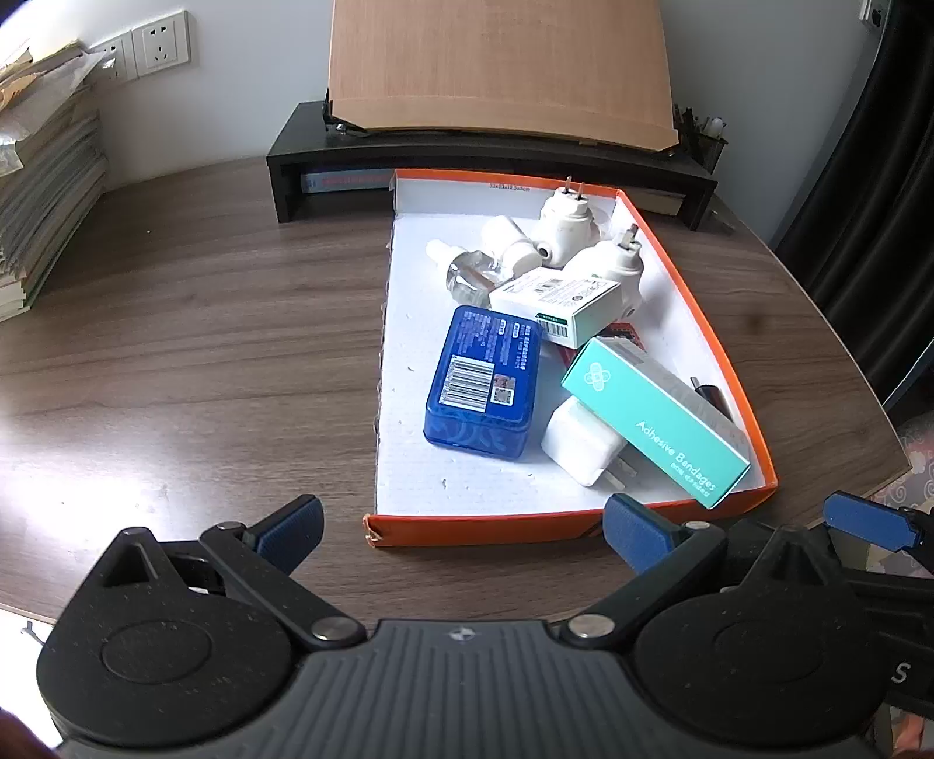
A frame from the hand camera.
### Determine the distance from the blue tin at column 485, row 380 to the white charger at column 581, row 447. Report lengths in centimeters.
6.6 centimeters

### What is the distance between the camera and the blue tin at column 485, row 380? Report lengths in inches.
9.7 inches

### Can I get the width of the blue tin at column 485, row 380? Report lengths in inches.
2.2 inches

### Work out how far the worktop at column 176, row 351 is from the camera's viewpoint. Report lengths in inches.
11.1 inches

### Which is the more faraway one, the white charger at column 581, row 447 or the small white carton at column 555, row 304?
the small white carton

